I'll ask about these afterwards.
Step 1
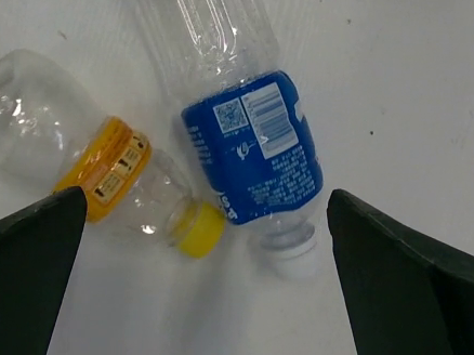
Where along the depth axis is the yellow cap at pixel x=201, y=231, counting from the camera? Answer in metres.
0.242 metres
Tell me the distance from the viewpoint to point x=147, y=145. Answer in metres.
0.226 metres
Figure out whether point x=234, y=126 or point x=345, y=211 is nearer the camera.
point x=345, y=211
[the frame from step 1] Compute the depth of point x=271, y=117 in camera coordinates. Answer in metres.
0.211 metres
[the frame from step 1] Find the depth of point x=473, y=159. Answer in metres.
0.304 metres
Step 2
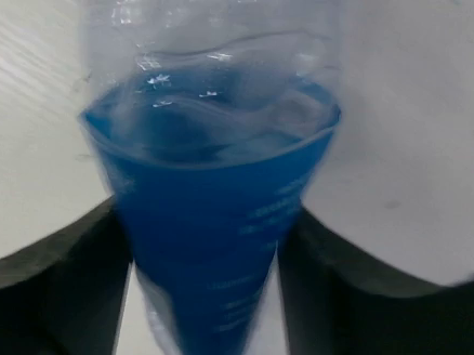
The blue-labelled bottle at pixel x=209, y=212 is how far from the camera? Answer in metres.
0.101 metres
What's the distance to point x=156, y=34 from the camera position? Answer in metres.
0.124 metres
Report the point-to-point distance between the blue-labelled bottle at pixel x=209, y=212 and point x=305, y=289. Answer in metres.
0.028 metres
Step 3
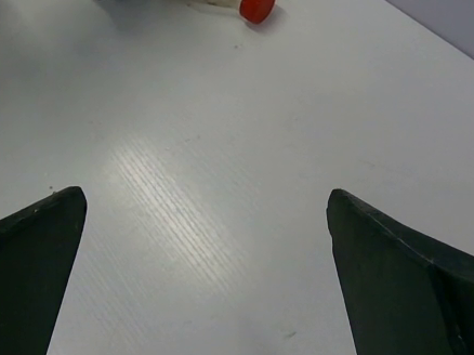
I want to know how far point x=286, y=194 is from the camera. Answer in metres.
0.380 metres
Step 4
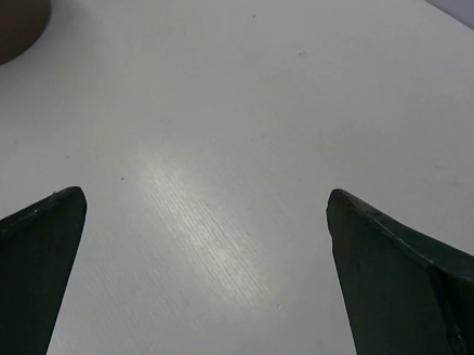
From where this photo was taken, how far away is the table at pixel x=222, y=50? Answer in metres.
0.478 metres
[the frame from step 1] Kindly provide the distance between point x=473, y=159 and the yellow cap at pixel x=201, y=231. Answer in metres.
0.202 metres
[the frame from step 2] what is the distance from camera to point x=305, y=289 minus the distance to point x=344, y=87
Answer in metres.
-0.048 metres
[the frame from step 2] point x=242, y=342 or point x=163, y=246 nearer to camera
point x=163, y=246
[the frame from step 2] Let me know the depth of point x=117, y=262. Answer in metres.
0.120 metres
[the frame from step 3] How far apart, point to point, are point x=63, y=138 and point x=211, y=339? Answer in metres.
0.241 metres
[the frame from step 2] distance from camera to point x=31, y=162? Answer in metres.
0.152 metres
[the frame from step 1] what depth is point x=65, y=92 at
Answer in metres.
0.243 metres
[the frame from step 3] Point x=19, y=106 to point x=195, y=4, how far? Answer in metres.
0.222 metres
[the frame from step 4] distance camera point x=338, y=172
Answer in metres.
0.399 metres
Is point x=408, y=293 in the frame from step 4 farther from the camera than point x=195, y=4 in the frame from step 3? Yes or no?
no
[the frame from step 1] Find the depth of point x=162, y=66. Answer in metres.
0.256 metres
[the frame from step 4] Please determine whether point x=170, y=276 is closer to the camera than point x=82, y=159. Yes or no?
yes
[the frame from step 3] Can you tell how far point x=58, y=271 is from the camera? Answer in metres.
0.127 metres
